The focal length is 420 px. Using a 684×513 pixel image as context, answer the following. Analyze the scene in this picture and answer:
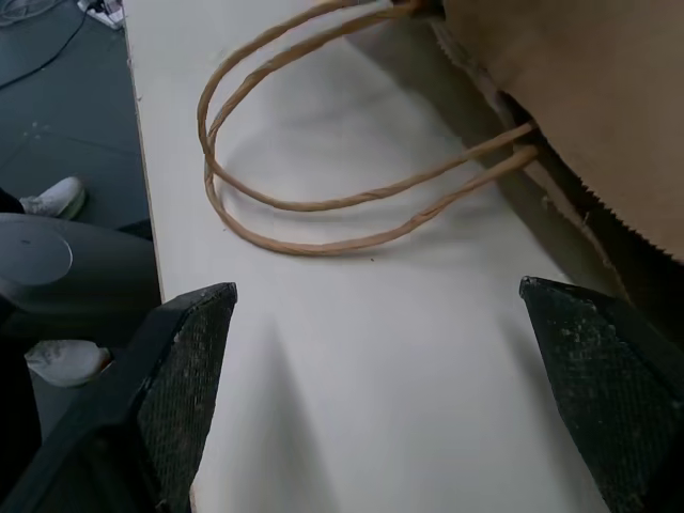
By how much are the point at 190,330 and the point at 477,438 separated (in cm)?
8.8

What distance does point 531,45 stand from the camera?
13.4 cm

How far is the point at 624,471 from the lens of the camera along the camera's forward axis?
0.067 metres

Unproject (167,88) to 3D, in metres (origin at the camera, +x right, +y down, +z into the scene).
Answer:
(-0.080, -0.079, 0.199)

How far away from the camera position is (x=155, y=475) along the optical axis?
0.062m

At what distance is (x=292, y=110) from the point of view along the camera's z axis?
0.610ft

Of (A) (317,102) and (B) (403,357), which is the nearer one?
(B) (403,357)

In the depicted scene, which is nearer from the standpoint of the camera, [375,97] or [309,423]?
[309,423]

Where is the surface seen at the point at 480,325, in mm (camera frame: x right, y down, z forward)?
(45, 22, 134)

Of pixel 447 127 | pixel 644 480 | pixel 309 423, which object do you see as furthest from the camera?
pixel 447 127

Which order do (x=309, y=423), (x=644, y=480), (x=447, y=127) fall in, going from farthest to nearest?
1. (x=447, y=127)
2. (x=309, y=423)
3. (x=644, y=480)

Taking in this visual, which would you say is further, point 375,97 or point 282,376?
point 375,97

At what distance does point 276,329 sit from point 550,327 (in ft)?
0.275

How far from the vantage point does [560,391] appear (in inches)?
3.40

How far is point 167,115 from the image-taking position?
190 millimetres

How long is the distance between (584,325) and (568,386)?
14 mm

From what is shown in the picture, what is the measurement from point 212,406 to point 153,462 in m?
0.025

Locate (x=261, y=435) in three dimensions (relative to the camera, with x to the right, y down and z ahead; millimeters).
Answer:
(-22, 53, 125)

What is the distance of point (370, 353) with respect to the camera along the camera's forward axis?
0.442ft

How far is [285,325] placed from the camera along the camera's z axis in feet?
0.465

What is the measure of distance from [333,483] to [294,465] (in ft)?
0.040

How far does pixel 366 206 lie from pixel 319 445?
83 millimetres

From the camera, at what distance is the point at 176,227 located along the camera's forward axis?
0.528ft
